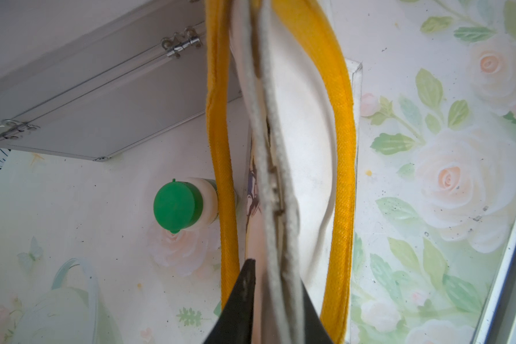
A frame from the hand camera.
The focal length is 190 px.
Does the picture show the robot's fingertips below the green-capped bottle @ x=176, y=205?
Yes.

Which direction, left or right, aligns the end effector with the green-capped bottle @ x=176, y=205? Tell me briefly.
Left, no doubt.

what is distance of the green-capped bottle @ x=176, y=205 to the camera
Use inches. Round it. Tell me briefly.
Estimated at 7 inches.

